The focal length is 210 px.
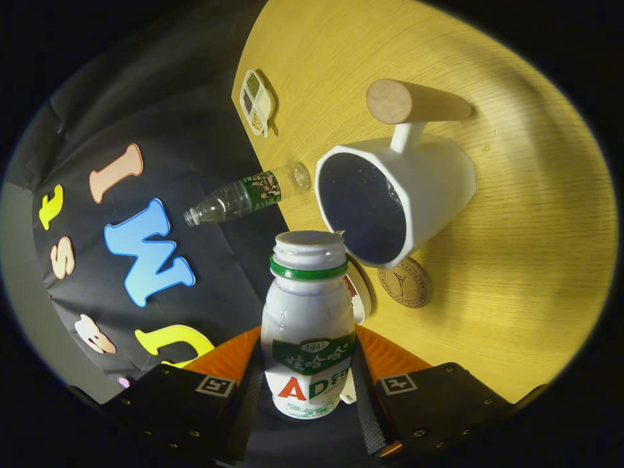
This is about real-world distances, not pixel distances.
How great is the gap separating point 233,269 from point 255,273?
7.6 cm

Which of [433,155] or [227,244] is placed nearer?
[433,155]

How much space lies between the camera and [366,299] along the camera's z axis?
0.35m

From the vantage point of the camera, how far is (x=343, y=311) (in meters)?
0.10

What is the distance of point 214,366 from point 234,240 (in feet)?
2.04

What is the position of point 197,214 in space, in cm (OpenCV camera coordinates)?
(-18.0, -3.7, 30.0)

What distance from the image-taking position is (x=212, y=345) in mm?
596

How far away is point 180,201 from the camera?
62.0 cm

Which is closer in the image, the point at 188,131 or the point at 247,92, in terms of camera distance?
the point at 247,92

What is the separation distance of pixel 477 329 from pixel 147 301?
0.89 meters

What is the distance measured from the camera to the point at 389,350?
9.6 cm

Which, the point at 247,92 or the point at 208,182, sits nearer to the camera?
the point at 247,92

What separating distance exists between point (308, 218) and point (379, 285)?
8.77 inches

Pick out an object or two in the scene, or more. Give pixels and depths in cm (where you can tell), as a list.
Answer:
- white cup (409, 188): 8.9 cm
- clear plastic bottle (247, 195)
- round coaster (405, 283): 26.4 cm
- small divided dish (256, 103): 34.7 cm

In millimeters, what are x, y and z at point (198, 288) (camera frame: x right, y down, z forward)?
(-379, 207, 618)

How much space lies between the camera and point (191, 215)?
0.30 m

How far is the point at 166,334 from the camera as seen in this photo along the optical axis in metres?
0.55

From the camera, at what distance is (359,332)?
12.3cm
